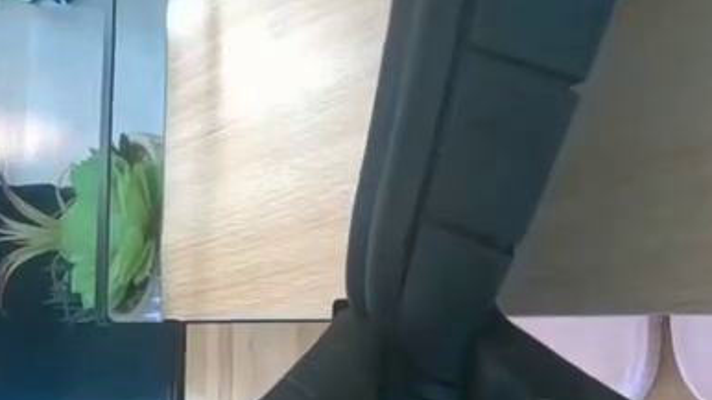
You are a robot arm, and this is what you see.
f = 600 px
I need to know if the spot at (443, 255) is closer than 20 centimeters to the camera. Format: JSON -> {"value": true}
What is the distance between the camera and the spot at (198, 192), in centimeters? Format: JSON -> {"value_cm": 30}
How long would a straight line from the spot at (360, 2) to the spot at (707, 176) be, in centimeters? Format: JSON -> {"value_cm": 14}
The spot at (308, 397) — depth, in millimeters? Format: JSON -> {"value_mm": 69}
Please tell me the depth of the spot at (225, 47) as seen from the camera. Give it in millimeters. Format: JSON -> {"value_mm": 298}
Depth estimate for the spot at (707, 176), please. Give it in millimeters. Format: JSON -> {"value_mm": 128}
